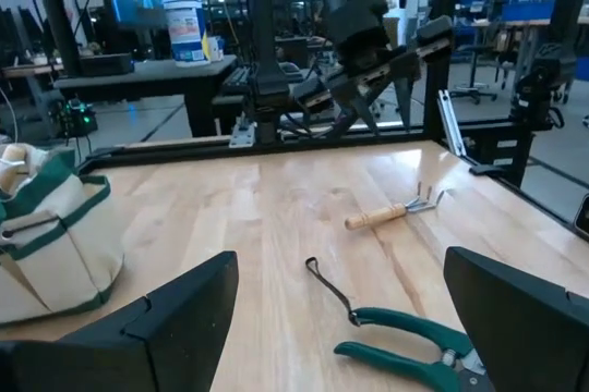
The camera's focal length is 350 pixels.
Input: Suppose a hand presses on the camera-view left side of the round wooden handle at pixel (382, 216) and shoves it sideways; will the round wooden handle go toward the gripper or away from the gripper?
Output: away from the gripper
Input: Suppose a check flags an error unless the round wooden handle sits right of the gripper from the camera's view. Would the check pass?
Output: yes
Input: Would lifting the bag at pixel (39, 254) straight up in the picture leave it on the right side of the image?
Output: no
